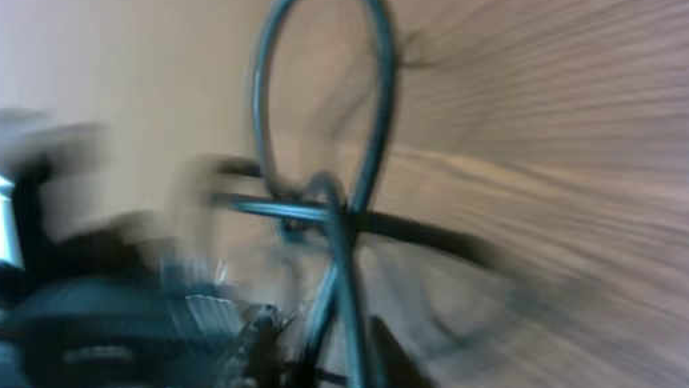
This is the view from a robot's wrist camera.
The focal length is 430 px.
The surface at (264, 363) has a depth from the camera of 7.2 centimeters.
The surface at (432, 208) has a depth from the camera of 32.0 centimeters.
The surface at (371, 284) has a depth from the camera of 38.4 centimeters.
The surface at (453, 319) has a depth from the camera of 28.7 centimeters.
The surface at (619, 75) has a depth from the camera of 20.6 centimeters.
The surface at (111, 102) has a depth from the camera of 82.1 centimeters.
